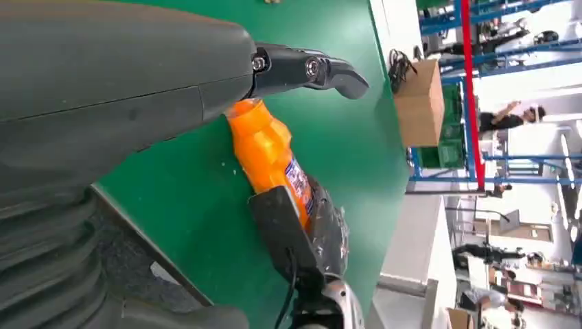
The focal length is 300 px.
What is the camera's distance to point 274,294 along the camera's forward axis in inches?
15.63

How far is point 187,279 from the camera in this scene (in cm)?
29.2

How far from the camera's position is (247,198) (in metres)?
0.369

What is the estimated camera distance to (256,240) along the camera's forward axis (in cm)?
37.7

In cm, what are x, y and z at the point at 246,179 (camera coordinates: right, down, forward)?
(-6.2, 1.6, 37.1)

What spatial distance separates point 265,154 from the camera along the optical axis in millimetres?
322

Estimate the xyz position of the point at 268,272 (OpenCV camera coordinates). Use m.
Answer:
(-0.036, 0.141, 0.390)

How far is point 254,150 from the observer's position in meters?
0.321

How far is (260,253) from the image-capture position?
1.252 ft

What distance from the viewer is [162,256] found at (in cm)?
27.4

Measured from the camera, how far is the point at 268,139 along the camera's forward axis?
324mm

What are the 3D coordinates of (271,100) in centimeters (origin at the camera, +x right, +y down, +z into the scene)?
(-3.5, -9.6, 42.7)
